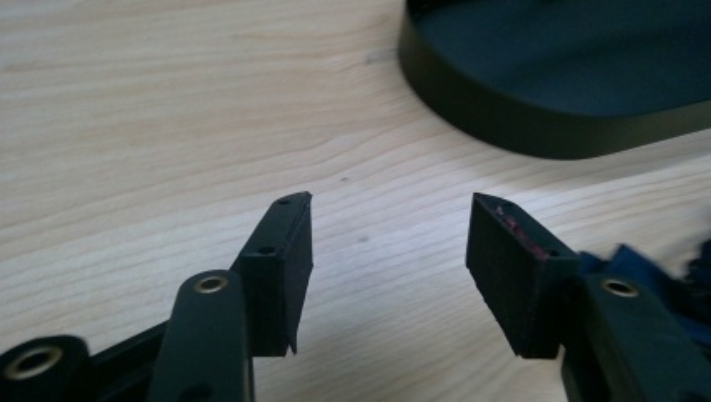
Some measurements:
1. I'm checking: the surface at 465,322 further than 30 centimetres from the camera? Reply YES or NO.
NO
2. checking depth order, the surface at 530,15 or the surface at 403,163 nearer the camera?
the surface at 403,163
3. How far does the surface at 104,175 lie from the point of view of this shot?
about 15.8 centimetres
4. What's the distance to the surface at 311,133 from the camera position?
about 17.8 centimetres
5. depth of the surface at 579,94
about 20.2 centimetres
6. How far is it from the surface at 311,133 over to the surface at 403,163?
about 4.7 centimetres
